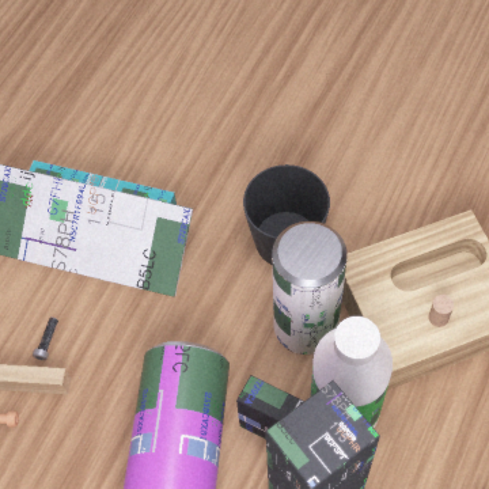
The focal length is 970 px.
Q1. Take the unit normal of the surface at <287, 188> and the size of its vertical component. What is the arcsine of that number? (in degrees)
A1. 7°

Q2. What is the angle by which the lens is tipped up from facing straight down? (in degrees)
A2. 28°

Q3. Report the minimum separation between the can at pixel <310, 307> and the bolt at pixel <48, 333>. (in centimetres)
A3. 18 cm

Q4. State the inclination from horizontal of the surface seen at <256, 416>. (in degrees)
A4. 89°

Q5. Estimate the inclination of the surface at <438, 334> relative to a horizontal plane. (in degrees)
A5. 0°

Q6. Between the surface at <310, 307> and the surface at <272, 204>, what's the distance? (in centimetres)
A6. 16 cm

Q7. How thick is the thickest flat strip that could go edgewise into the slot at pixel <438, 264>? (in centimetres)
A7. 3 cm

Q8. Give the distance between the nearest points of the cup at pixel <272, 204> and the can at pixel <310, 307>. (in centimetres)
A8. 2 cm

